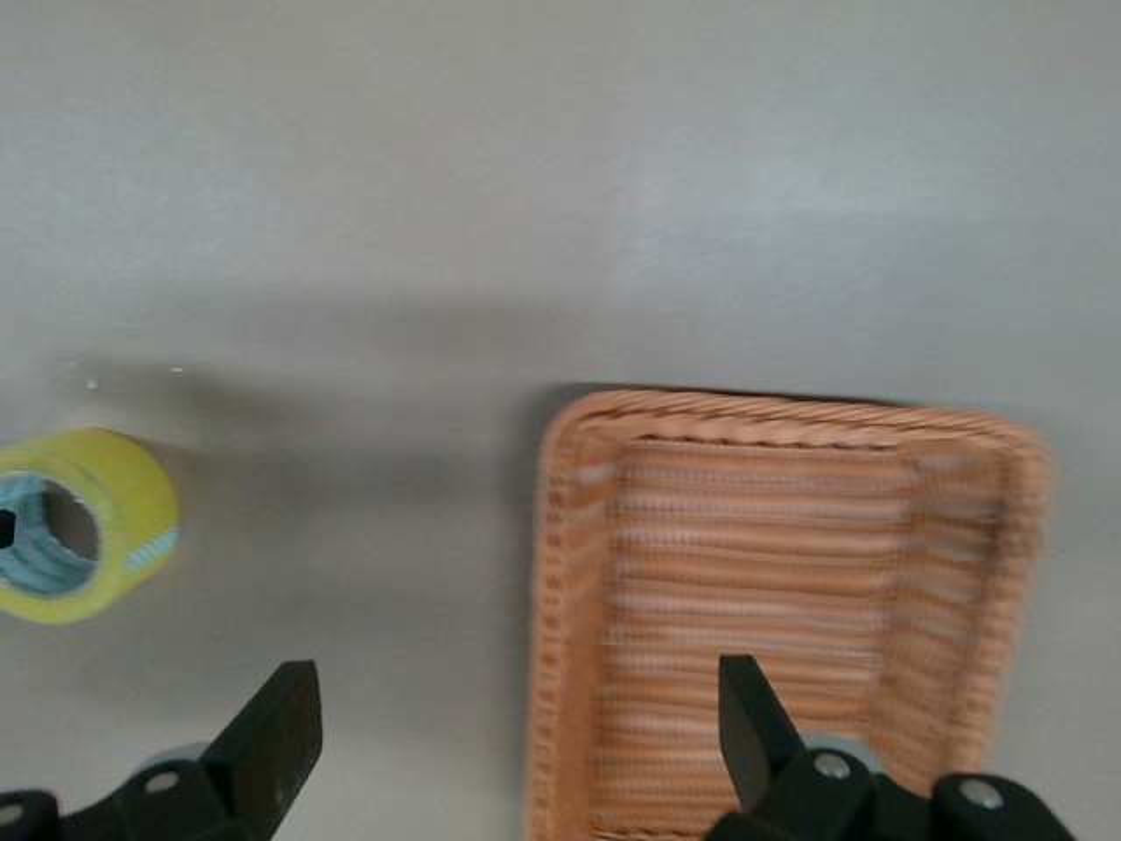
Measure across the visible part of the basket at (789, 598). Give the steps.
Real size ≈ 24.6 cm
Edge pixels: (533, 613), (1017, 627)
Size in the image = √((1017 - 533)² + (627 - 613)²) = 484 px
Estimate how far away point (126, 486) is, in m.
0.382
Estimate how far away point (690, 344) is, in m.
0.374
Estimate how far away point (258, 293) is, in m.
0.381
